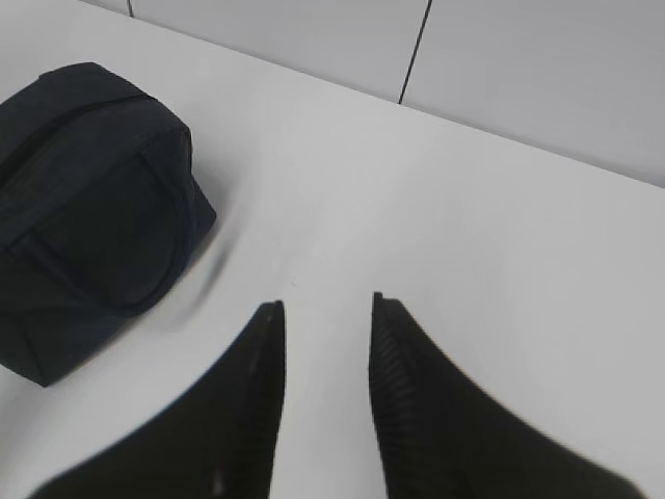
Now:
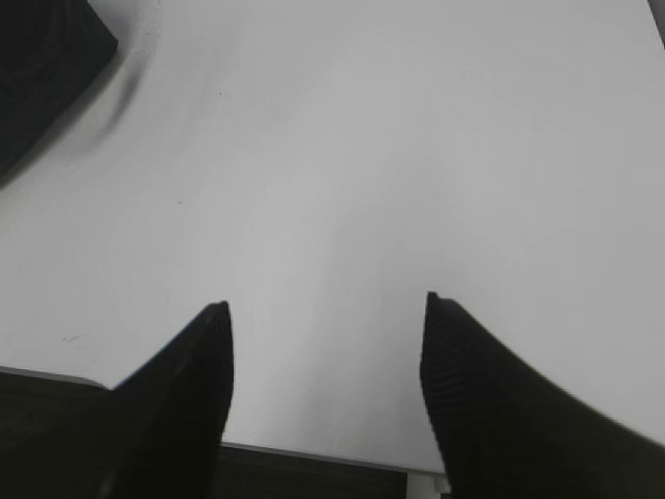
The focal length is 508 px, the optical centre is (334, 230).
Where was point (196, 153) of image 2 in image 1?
hidden
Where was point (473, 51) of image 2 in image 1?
[524, 278]
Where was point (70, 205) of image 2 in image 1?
[154, 384]
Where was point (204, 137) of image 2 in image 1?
hidden
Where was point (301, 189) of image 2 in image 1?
[347, 405]
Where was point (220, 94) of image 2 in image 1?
[294, 284]
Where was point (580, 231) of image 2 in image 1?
out of view
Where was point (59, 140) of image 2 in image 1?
[155, 311]
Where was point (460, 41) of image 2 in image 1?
[515, 264]
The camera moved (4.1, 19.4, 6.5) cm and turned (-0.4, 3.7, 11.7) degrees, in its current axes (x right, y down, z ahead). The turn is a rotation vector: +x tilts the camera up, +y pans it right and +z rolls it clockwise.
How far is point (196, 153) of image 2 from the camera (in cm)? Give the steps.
In image 1: hidden, so can't triangulate
Depth ≈ 44.0 cm
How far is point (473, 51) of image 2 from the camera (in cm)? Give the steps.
In image 1: (524, 278)
Lens distortion: small
Corrected for the turn = (524, 278) rotated by (0.4, -3.7, -11.7) degrees = (493, 238)
Shift in y = 238 − 51 = 187 px
Pixels from centre = 238 − 230 = 8 px
Depth = (focal length × move down − pixels from centre × move ahead) ÷ shift = (508 × 19.4 − 8 × 6.5) ÷ 187 = (9855.2 − 52) ÷ 187 = 9803.2 ÷ 187 = 52.4 cm
